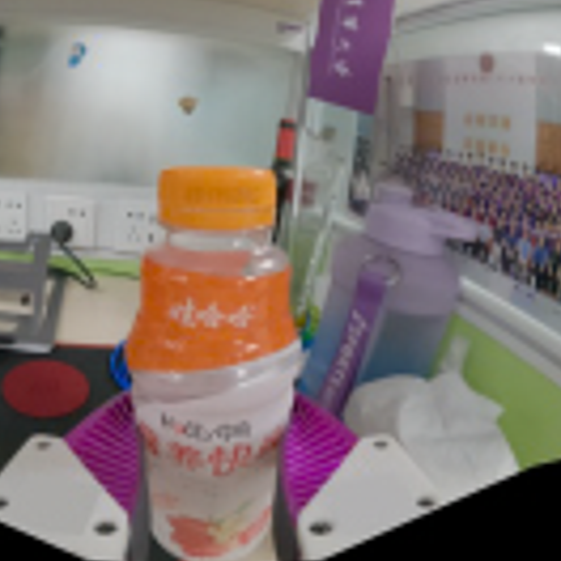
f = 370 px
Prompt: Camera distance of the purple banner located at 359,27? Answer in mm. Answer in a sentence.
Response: From the lens, the purple banner located at 359,27 is about 280mm away.

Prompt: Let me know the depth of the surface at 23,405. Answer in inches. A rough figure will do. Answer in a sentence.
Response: The distance between the lens and the surface at 23,405 is 11in.

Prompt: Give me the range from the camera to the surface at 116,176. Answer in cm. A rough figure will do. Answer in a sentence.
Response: The depth of the surface at 116,176 is 55cm.

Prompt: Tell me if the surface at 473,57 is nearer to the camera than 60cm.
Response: Yes

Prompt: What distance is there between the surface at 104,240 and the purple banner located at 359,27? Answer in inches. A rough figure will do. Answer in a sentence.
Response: The direct distance between the surface at 104,240 and the purple banner located at 359,27 works out to 19in.

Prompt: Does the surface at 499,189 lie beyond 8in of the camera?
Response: Yes

